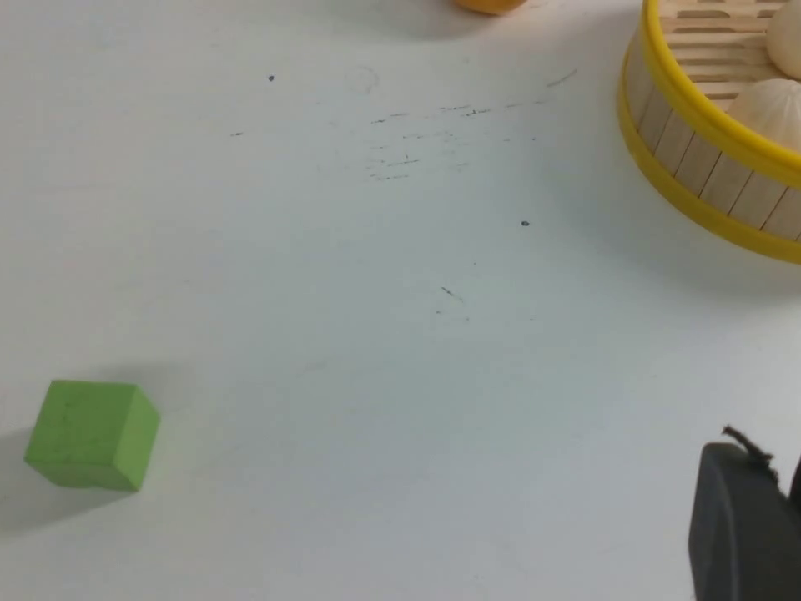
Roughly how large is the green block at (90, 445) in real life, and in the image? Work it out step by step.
Real span ≈ 4.3 cm
Edge pixels: (87, 488), (97, 382)
Span in the image = sqrt((97 - 87)^2 + (488 - 382)^2) = 106 px
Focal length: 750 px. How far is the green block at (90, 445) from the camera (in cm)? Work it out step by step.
Distance from the camera = focal length * real span / span in the image = 750 * 4.3 / 106 = 30.4 cm
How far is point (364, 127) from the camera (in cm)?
43.0
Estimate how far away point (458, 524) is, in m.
0.315
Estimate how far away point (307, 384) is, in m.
0.343
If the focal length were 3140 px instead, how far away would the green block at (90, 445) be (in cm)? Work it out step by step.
Distance from the camera = focal length * real span / span in the image = 3140 * 4.3 / 106 = 127.4 cm
